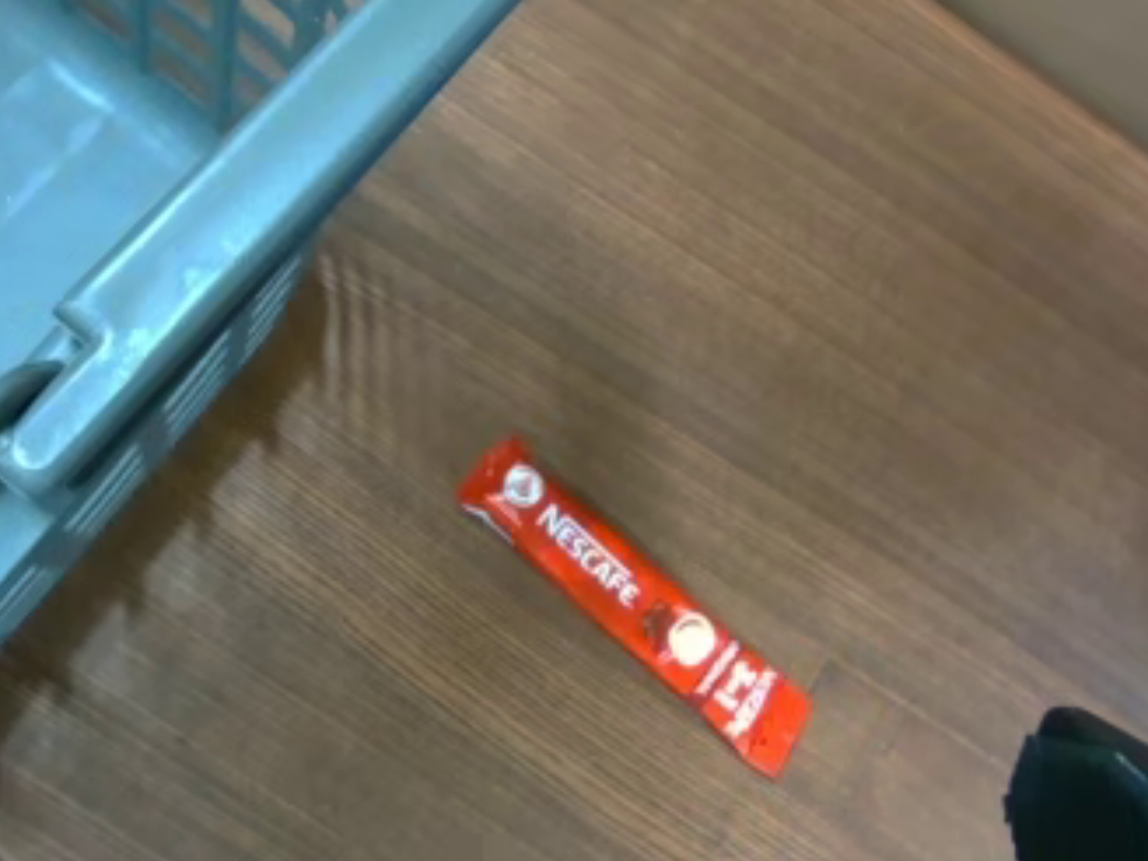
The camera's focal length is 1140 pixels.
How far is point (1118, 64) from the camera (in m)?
0.494
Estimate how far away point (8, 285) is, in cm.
40.4
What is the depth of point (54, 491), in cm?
12.9
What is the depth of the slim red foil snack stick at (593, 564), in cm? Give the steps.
True size: about 15.6 cm
Endpoints: (480, 462), (792, 743)
Size in the image = sqrt((792 - 480)^2 + (743 - 462)^2) = 420 px
Distance = focal length * true size / size in the image = 1140 * 15.6 / 420 = 42.3 cm
